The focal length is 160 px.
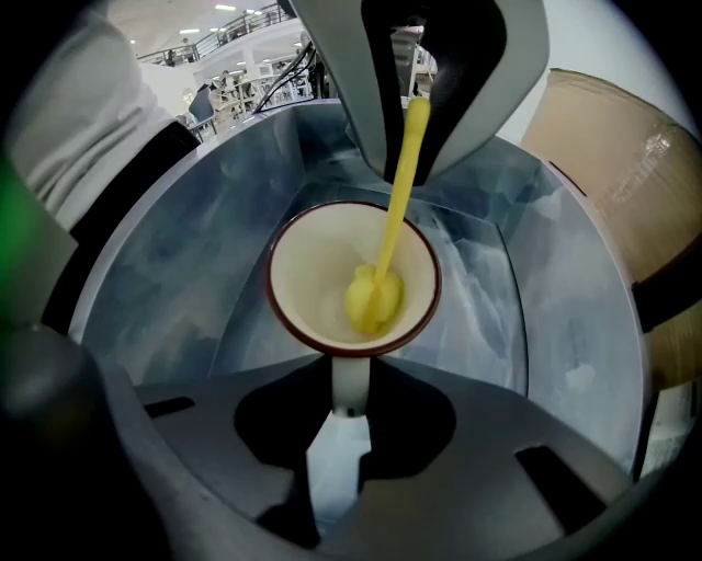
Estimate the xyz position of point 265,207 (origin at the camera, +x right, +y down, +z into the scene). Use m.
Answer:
(-0.095, -0.079, 0.170)

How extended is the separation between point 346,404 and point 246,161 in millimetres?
208

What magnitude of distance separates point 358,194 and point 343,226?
0.164 m

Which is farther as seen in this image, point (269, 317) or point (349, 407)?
point (269, 317)

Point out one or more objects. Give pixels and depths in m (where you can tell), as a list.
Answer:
- cardboard box [614,164]
- cup [312,274]: 0.106 m

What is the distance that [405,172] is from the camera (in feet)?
0.195

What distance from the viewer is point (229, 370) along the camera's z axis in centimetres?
12.3

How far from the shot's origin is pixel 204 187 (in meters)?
0.089

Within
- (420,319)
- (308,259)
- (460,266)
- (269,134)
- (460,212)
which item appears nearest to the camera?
(420,319)

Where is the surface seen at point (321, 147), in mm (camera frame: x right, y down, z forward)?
(-38, -181, 197)

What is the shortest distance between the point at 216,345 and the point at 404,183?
0.643 ft

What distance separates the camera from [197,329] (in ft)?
0.346

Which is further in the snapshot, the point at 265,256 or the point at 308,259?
the point at 265,256

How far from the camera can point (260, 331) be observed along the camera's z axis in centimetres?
14.3

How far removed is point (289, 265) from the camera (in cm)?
9.5

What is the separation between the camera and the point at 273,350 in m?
0.136

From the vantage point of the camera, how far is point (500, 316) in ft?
0.513

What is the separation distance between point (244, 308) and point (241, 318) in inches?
0.41
